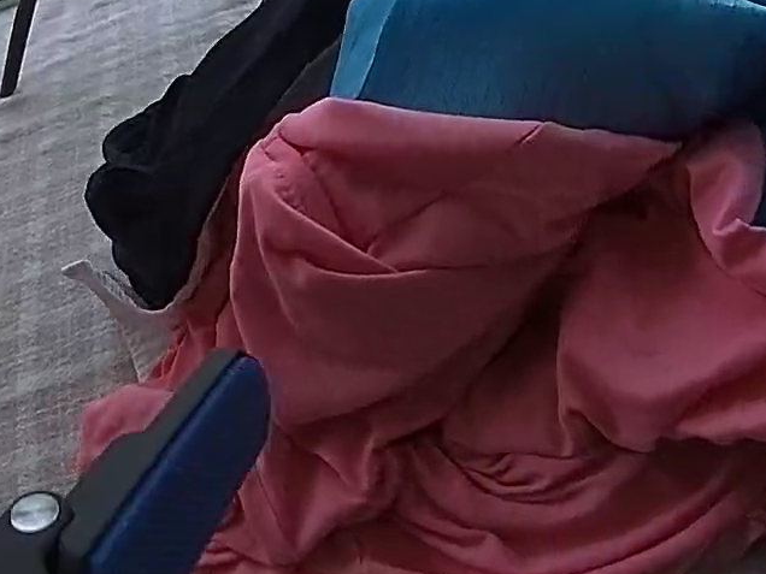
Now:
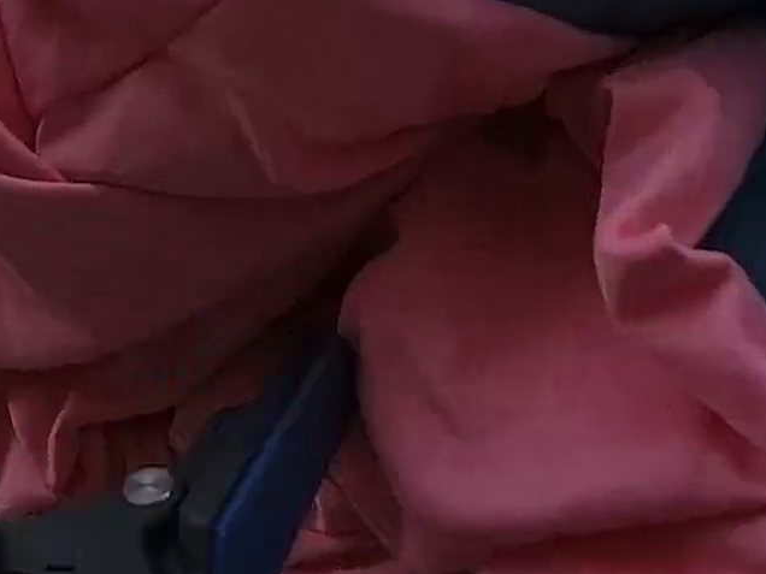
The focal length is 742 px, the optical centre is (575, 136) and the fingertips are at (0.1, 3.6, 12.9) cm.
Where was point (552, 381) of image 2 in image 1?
[694, 315]
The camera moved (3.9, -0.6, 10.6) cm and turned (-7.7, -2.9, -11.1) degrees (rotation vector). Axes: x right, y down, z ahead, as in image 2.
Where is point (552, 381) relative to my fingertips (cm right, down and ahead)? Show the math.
In image 1: (694, 315)
Lens distortion: small
Corrected for the turn = (694, 315) rotated by (7.7, 2.9, 11.1) degrees = (703, 236)
Parallax in x = 703 - 552 = 151 px
Pixels from centre = 703 - 575 = 128 px
Depth = (focal length * move right - pixels from centre * move ahead) / parallax = (742 * 3.9 - 128 * 10.6) / 151 = (2893.8 - 1356.8) / 151 = 1537 / 151 = 10.2 cm
Right of the camera: about -0.3 cm
Down from the camera: about 3.5 cm
Offset = (right, down, depth) - fingertips = (-0.3, 3.5, 10.2) - (0.1, 3.6, 12.9) = (-0.4, -0.1, -2.7) cm
If I closed now, would that point be between the fingertips? maybe
